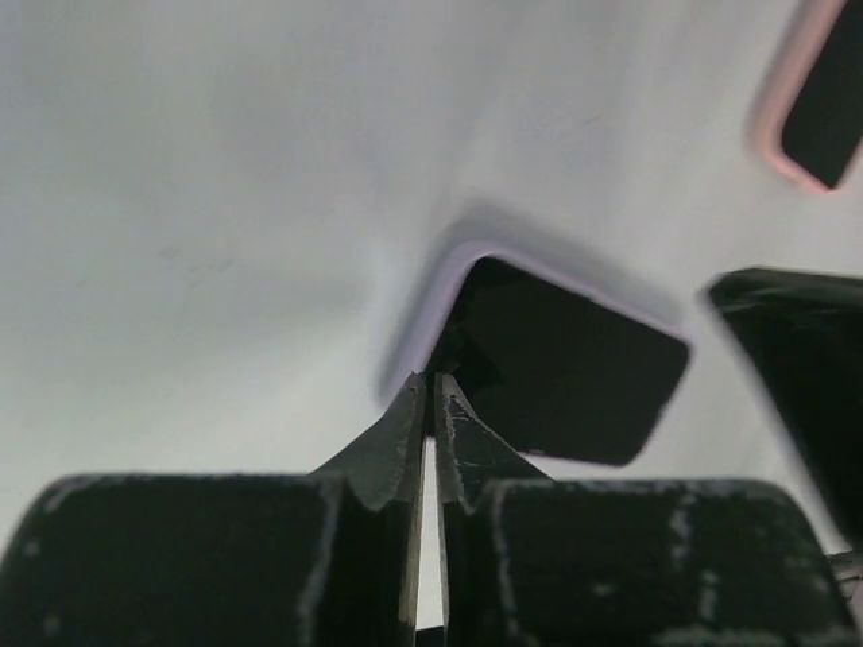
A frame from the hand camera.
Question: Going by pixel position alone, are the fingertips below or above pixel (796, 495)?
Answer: above

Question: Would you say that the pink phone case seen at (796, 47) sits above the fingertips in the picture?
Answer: yes

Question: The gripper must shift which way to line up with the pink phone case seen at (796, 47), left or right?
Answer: right

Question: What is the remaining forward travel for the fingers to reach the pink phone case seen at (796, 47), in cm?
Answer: 15.0

